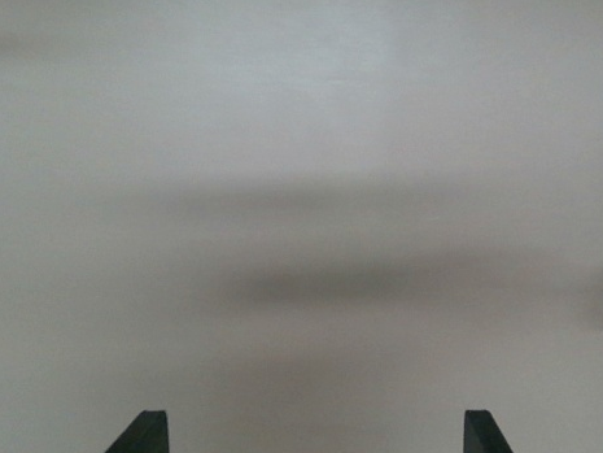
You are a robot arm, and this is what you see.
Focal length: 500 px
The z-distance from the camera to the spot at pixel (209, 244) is 557 mm.
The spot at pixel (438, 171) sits 531 mm from the camera.
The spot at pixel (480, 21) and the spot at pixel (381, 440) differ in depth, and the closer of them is the spot at pixel (480, 21).
